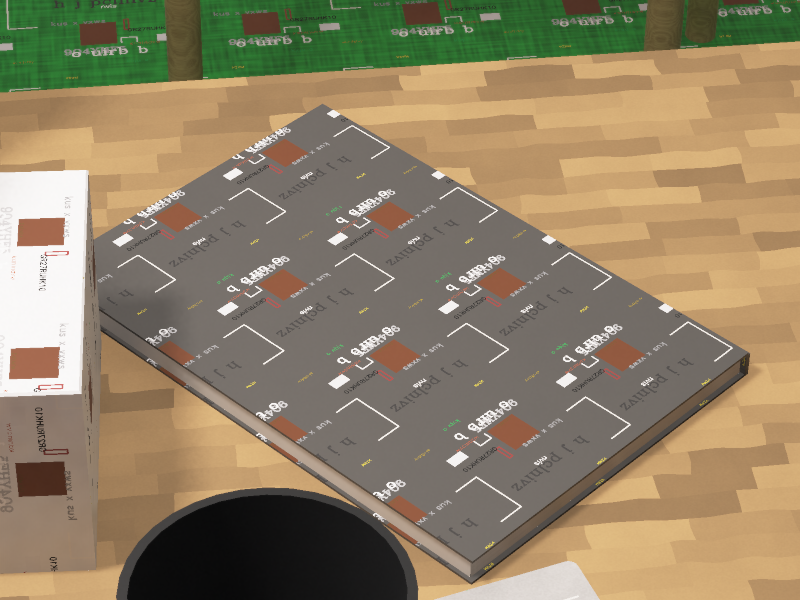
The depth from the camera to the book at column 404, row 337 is 39 inches.
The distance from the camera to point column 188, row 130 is 43 inches.
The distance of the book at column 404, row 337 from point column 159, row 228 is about 4 inches.
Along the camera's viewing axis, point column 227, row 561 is 32 inches out.
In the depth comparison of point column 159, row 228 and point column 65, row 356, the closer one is point column 65, row 356.
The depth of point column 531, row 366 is 38 inches.
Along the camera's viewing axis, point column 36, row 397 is 34 inches out.
